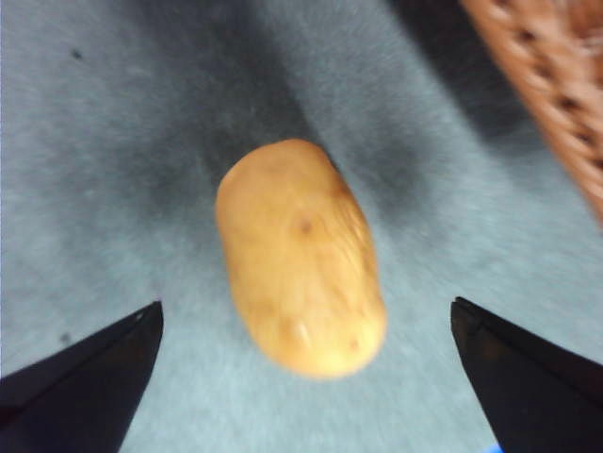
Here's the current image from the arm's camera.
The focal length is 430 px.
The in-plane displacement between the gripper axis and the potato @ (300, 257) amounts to 3 mm left and 12 mm up.
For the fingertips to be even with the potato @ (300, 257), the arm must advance 15 mm.
